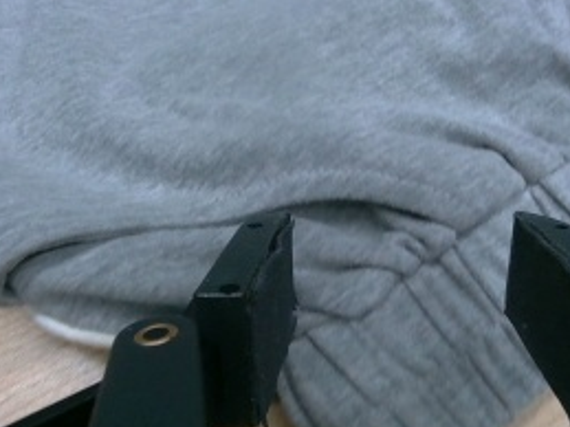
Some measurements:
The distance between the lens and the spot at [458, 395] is 88 millimeters.
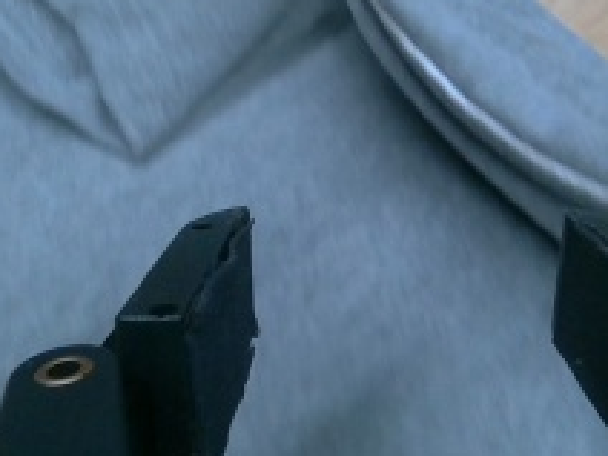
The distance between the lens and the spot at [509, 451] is 148 millimeters.
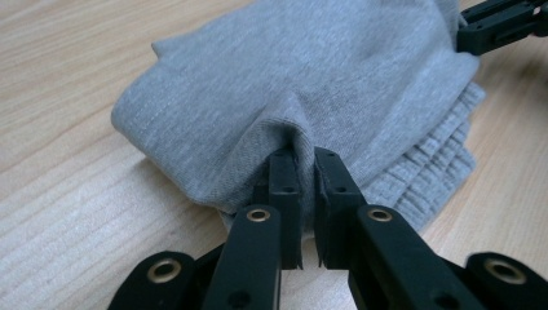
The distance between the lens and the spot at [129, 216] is 123 millimeters.
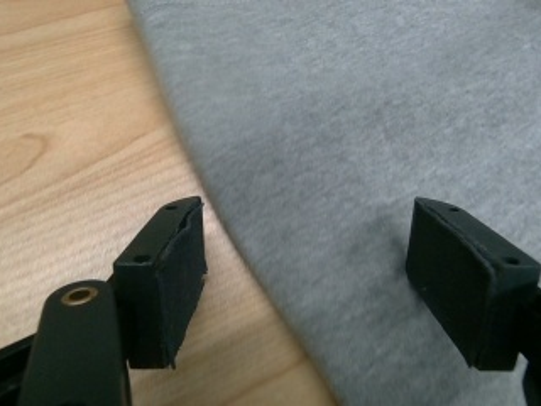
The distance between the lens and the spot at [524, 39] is 150 millimeters.
